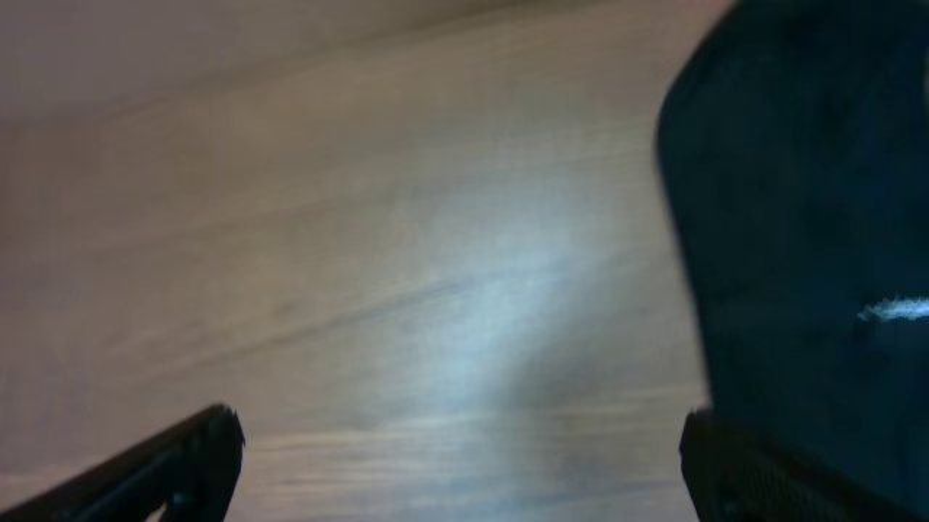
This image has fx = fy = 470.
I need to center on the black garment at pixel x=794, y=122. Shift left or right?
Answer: right
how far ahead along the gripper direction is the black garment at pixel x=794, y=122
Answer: roughly 33.3 cm
